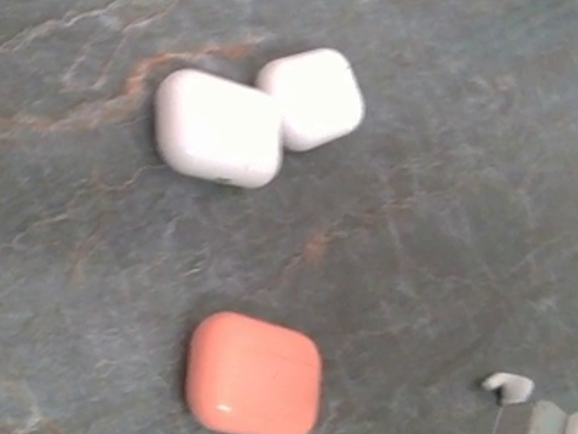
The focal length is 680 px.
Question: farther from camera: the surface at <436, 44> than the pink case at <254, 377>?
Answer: Yes.

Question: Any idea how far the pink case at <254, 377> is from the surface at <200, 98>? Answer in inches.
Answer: 4.4 in.

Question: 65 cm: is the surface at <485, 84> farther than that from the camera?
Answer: No.

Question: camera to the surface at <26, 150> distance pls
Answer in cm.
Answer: 23.5 cm.

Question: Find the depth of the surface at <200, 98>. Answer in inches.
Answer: 10.7 in.

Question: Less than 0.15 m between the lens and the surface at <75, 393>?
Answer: No.

